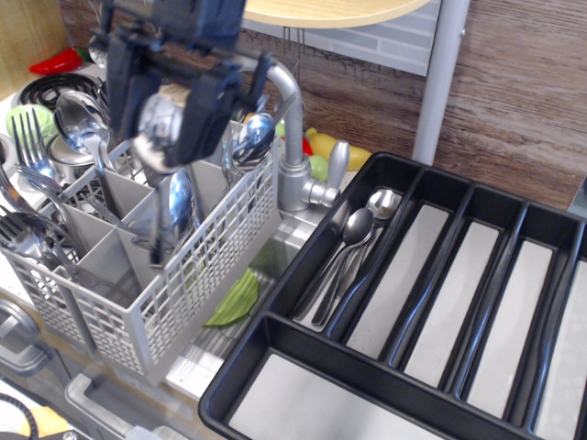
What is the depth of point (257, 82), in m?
0.271
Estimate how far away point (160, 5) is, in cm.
26.8
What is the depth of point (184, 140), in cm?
28.2
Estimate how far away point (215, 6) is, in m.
0.270
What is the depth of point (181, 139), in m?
0.283
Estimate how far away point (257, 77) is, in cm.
27.0
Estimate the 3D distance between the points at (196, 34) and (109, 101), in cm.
6.2
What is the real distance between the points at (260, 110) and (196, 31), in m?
0.048
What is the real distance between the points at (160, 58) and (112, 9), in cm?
3.8
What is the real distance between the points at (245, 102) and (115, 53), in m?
0.071
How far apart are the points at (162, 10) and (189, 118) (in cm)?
5.2
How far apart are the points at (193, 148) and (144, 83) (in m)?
0.052
